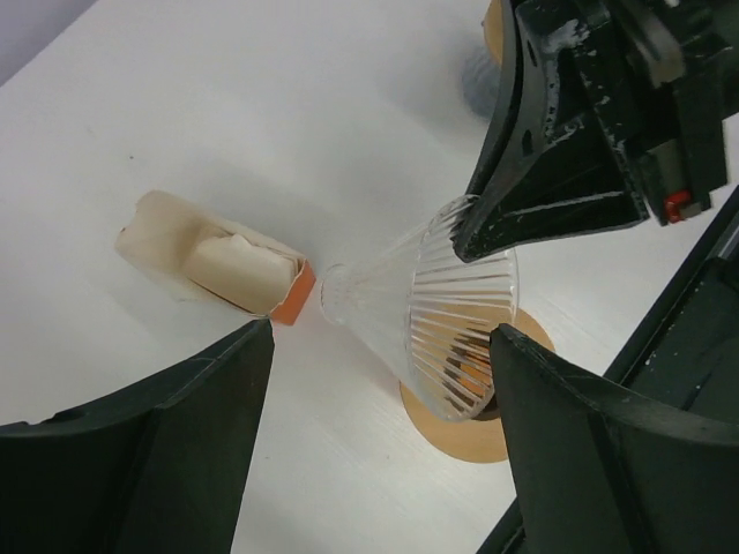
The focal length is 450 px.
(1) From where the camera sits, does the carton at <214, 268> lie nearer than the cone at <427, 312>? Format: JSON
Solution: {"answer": false}
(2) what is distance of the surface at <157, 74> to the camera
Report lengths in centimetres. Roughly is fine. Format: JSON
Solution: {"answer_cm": 50}
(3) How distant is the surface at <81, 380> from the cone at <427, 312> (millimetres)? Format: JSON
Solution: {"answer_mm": 396}
